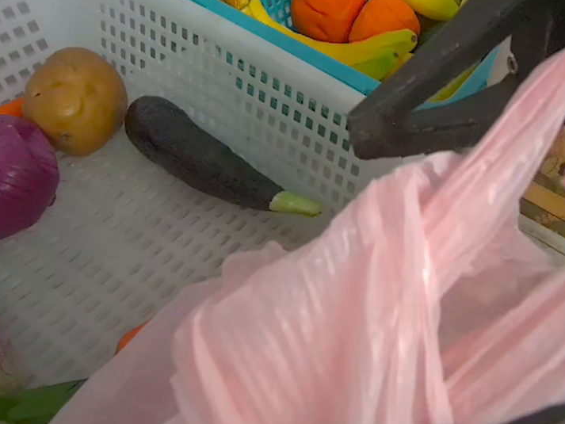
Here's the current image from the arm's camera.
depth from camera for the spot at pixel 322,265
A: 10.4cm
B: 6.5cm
A

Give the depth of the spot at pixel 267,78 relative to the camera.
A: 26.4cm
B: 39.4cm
B

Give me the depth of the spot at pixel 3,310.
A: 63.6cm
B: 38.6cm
B

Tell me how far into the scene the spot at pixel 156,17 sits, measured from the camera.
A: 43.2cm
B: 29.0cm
A

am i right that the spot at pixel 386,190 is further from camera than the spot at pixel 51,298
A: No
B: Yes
A

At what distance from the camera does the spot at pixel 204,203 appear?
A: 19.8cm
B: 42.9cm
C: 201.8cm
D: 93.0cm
B

